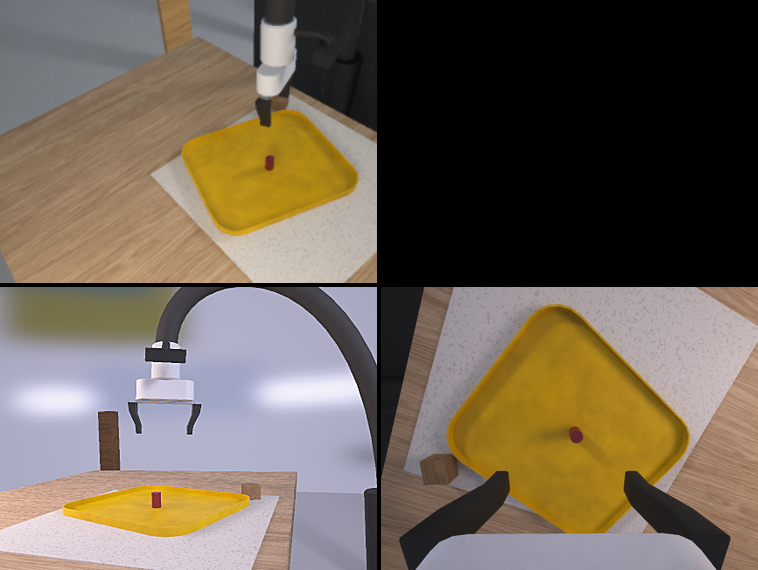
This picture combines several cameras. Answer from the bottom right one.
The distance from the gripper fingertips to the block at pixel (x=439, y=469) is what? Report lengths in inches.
~8.2 inches.
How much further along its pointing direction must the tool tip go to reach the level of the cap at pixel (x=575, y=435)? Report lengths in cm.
~11.3 centimeters.
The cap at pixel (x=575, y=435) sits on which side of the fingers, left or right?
Right.
